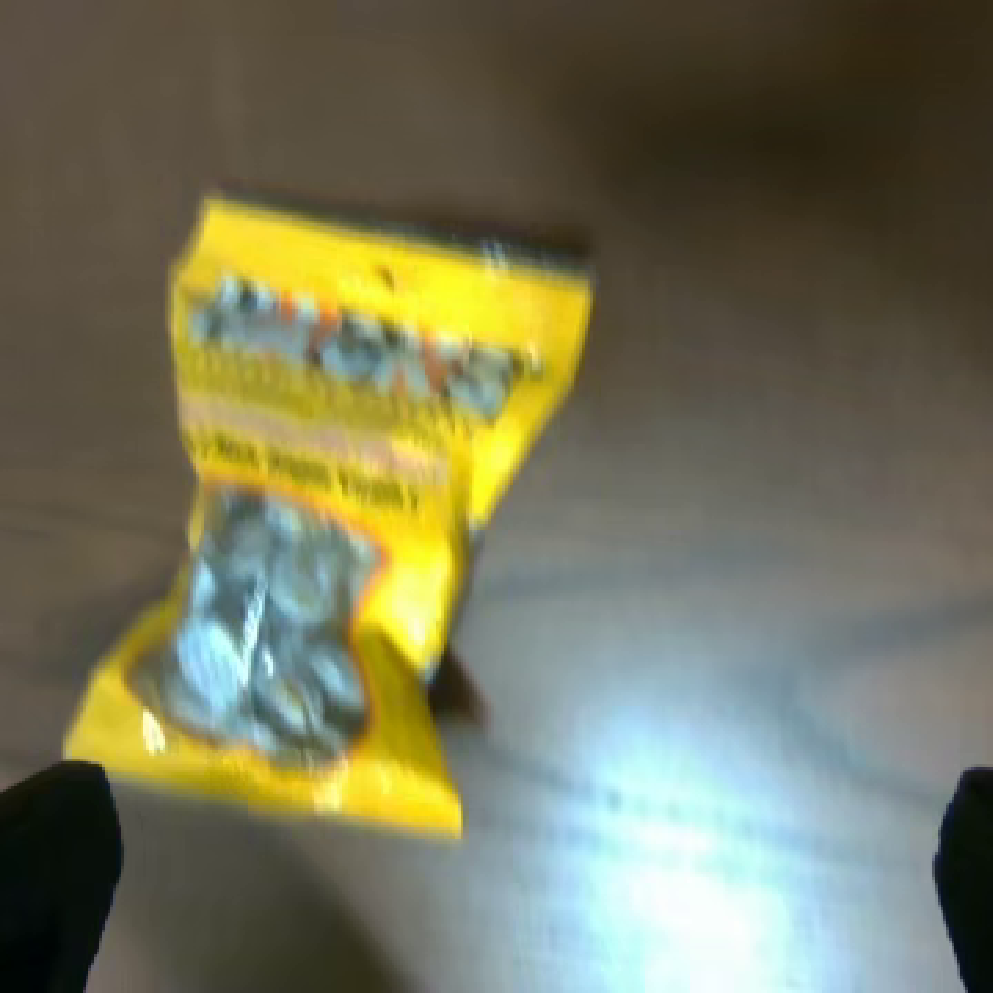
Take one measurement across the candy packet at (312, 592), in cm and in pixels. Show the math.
Physical size: about 15.4 cm
Opposite edges: (263, 809), (395, 231)
Size in pixels = sqrt((395 - 263)^2 + (809 - 231)^2) = 593 px
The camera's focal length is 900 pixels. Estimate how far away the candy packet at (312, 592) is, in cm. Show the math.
Depth = focal length * physical size / size in pixels = 900 * 15.4 / 593 = 23.4 cm
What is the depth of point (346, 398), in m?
0.22
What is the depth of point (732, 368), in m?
0.23
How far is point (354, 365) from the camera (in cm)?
22.0
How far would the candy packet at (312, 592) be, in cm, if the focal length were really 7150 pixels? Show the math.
Depth = focal length * physical size / size in pixels = 7150 * 15.4 / 593 = 185.7 cm
